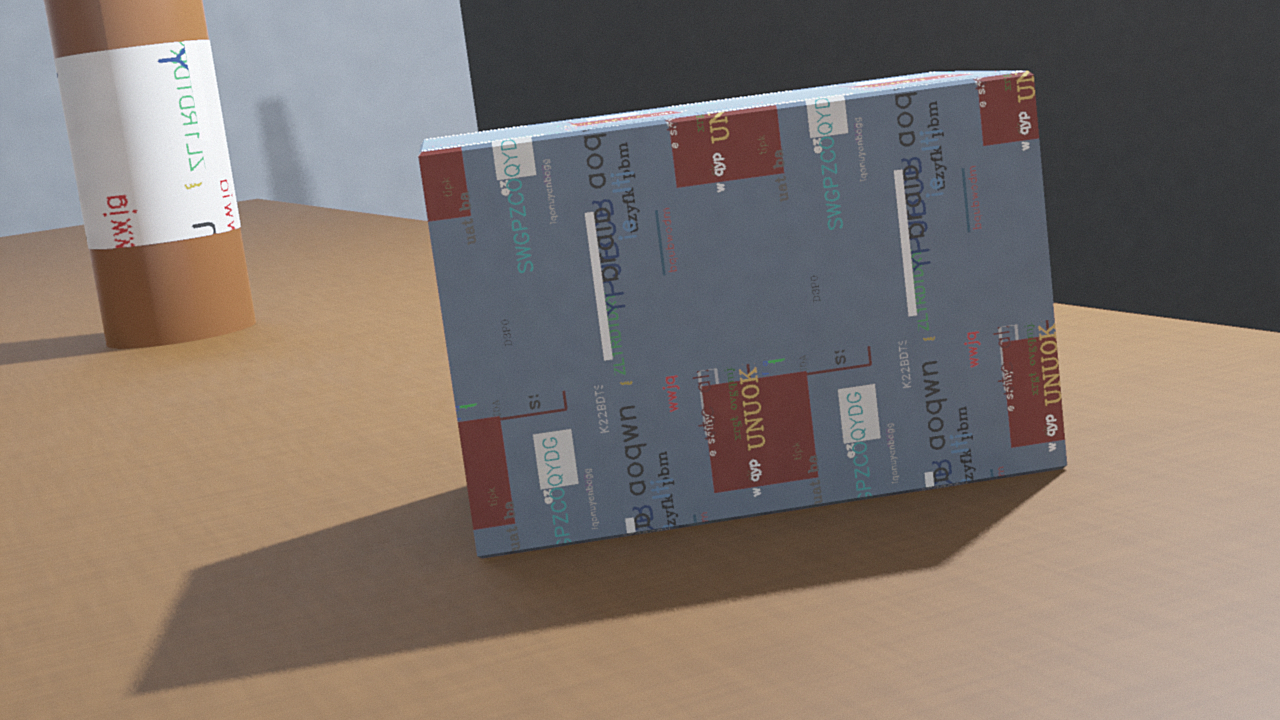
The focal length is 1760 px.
The distance from the camera to the point at (791, 651) comes out to 10.2 inches.
The distance from the camera to the box near (746, 306) comes out to 12.8 inches.
The distance from the camera to the point at (1106, 3) comes out to 32.5 inches.
The distance from the camera to the point at (640, 477) comes out to 13.0 inches.
The distance from the camera to the point at (660, 203) comes out to 12.7 inches.
